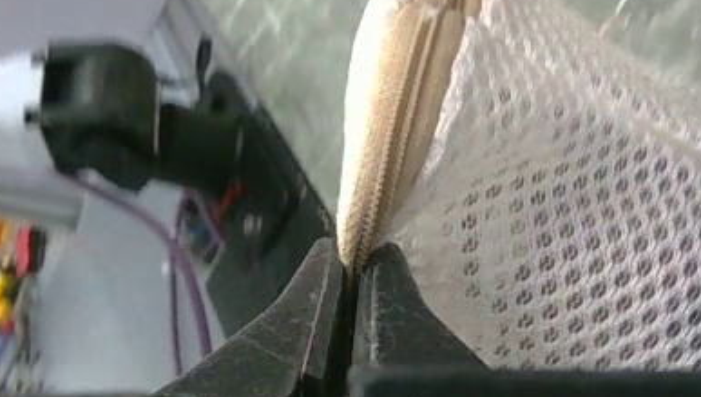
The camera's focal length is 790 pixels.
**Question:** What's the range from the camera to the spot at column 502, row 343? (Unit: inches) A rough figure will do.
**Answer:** 6 inches

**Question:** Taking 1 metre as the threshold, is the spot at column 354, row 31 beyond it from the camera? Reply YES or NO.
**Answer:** NO

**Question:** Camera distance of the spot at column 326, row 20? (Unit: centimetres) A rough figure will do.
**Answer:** 56 centimetres

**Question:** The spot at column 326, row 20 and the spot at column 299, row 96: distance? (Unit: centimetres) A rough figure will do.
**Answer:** 6 centimetres

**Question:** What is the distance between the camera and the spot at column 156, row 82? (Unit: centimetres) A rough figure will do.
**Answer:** 55 centimetres

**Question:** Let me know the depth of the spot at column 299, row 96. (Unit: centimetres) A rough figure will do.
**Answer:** 56 centimetres

